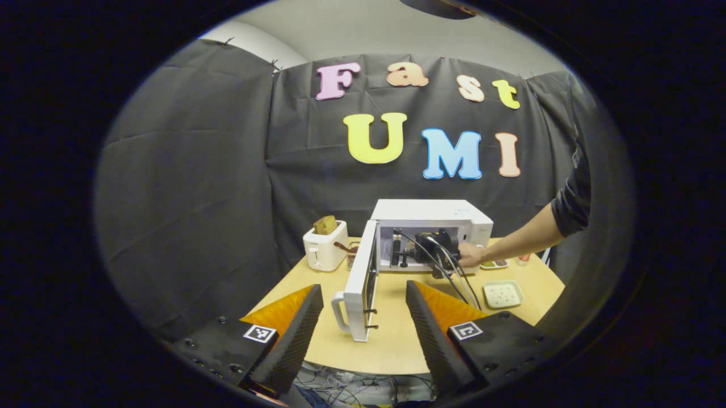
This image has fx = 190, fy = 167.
At what distance from the camera does point [422, 96] appear (m)? Return JSON. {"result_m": 0.783}
At what distance from the camera does point [475, 290] appear (m)? Return JSON. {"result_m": 0.519}
At what distance from the camera does point [337, 194] appear (m)? Return JSON. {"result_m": 1.008}
